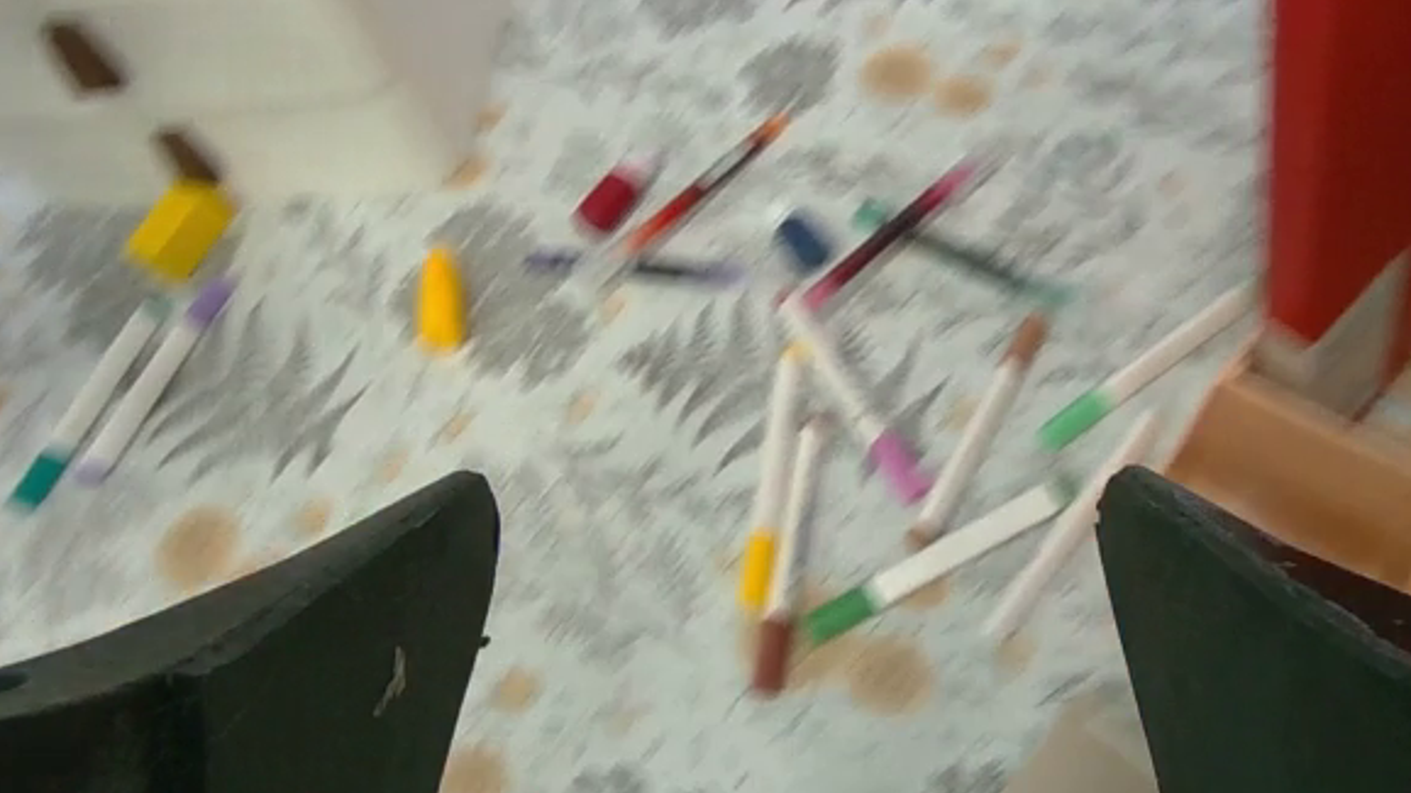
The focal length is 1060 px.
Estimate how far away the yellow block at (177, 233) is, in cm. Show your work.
Physical size ≈ 5.5 cm
Edge pixels: (151, 269), (212, 187)
Size in pixels = √((212 − 151)² + (269 − 187)²) = 102 px
Distance = focal length × physical size ÷ size in pixels = 1060 × 5.5 ÷ 102 = 57.2 cm
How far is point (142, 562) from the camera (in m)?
0.49
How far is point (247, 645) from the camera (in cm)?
8.4
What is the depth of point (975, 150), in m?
0.55
